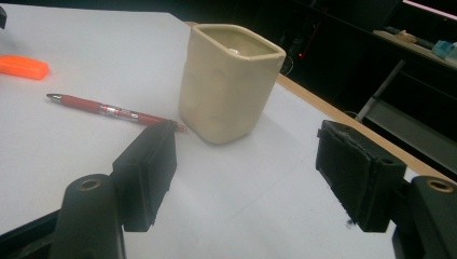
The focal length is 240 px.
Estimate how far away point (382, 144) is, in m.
0.404
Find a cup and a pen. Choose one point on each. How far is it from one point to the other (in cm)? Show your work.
Cup: at (234, 62), depth: about 19.9 cm
Pen: at (87, 105), depth: about 24.8 cm
Offset across the image: about 15.8 cm
Depth offset = 24.8 - 19.9 = 4.9 cm
Straight-line distance = sqrt(offset across the image^2 + depth offset^2) = sqrt(15.8^2 + 4.9^2) = 16.5 cm
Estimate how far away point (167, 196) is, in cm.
19.9
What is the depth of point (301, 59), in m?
1.917
